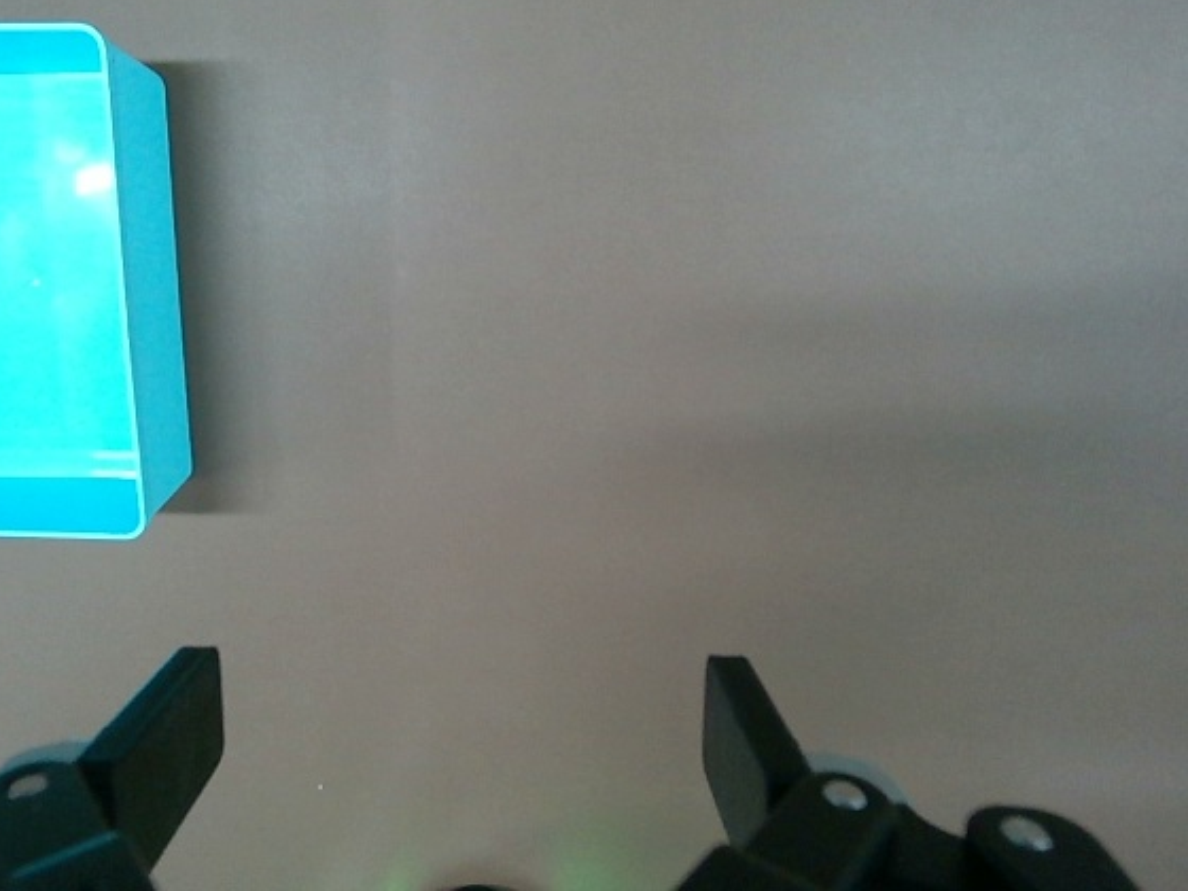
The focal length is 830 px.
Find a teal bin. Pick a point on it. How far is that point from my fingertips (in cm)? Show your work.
Where the fingertips would meet: at (464, 701), depth: about 16.4 cm
Teal bin: at (7, 338), depth: about 62.2 cm
Ahead = object depth - fingertip depth = 62.2 - 16.4 = 45.8 cm
Right of the fingertips: about -37.7 cm
Down from the fingertips: about -10.2 cm
Distance = sqrt(ahead^2 + right^2 + down^2) = sqrt(45.8^2 + (-37.7)^2 + (-10.2)^2) = 60.2 cm
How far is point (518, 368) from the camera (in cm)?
61.5
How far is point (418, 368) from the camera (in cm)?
61.7
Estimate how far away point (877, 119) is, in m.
0.576
